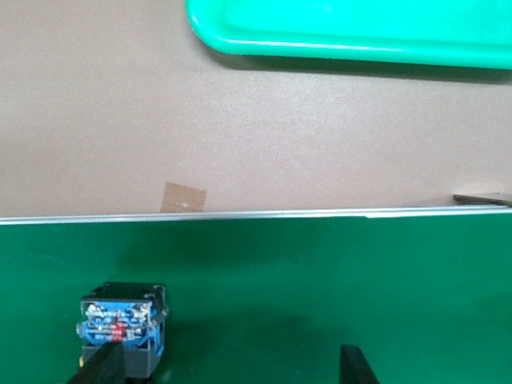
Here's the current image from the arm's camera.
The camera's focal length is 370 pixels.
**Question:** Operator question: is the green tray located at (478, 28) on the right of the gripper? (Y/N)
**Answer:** Y.

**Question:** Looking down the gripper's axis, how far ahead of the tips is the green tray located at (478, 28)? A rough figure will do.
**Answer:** 4 inches.

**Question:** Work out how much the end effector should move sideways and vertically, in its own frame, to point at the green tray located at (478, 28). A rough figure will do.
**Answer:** 6 inches to the right / 7 inches up.

